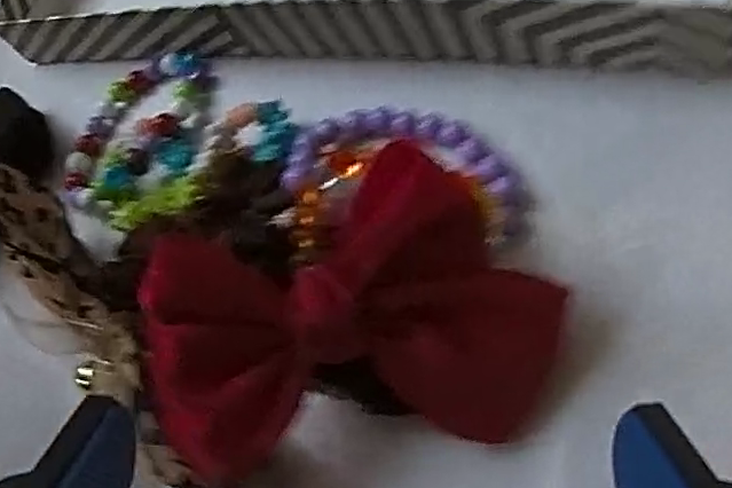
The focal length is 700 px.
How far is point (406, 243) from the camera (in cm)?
16.5
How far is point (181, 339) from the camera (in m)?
0.172
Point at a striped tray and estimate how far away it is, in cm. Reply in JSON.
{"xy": [681, 26], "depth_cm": 18.7}
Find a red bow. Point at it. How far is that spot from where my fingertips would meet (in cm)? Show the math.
Where the fingertips would meet: at (371, 410), depth ≈ 12.9 cm
Red bow: at (464, 337), depth ≈ 17.5 cm
Forward = object depth − fingertip depth = 17.5 − 12.9 = 4.6 cm
Right of the fingertips ≈ 2.4 cm
Down from the fingertips ≈ -0.6 cm
Straight-line distance = √(forward² + right² + down²) = √(4.6² + 2.4² + (-0.6)²) = 5.2 cm
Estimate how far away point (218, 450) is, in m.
0.173
